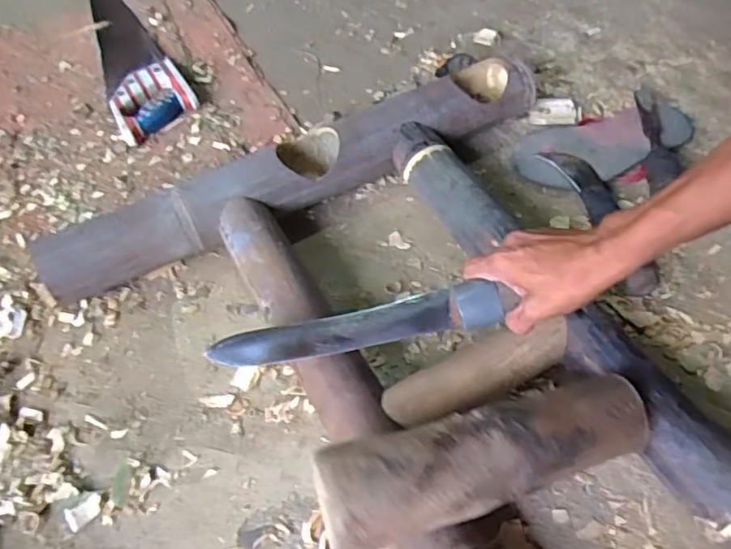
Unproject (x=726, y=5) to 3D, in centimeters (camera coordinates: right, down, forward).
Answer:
(52.2, -38.8, 85.3)

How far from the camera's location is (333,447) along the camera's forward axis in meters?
0.416

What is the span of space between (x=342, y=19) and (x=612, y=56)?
0.405m

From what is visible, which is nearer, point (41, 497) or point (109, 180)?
point (41, 497)

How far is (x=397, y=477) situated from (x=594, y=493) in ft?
0.719

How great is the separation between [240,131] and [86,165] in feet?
0.664

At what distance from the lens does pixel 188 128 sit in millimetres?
793

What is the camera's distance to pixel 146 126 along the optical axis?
0.771 m

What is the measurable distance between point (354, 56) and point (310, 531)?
2.160 ft

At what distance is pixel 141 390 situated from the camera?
59.2 cm

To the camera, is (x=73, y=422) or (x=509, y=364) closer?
(x=509, y=364)

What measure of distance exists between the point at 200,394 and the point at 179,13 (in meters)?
0.678

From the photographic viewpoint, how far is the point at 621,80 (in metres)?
0.798

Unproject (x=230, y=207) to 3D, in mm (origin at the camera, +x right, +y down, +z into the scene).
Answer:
(-145, -72, 632)

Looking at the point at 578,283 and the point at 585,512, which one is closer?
the point at 578,283

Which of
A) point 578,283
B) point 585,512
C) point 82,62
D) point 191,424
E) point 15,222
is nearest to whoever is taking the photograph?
point 578,283

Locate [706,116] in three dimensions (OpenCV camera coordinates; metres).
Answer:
(0.431, -0.200, 0.747)

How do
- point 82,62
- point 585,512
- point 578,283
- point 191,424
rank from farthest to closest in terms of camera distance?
point 82,62 → point 191,424 → point 585,512 → point 578,283

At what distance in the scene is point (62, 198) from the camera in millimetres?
730

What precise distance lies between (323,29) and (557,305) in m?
0.655

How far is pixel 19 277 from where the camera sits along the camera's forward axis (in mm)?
657

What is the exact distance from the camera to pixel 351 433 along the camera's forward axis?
1.593 ft

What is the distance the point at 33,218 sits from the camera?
713 mm
